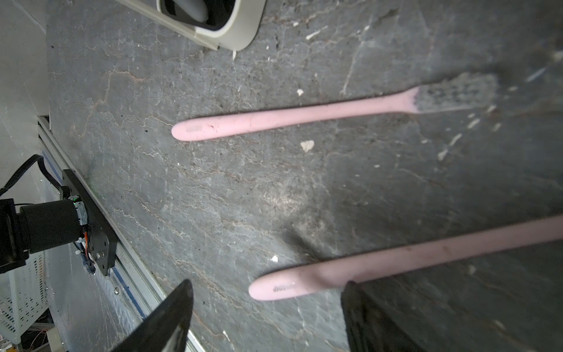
distance between the point at 346,119 and the point at 57,129 (centimetres): 51.7
distance between the point at 274,106 and the point at 83,334 (centimetres): 60.3
distance between the point at 430,143 and the point at 257,157 (centimetres): 8.9
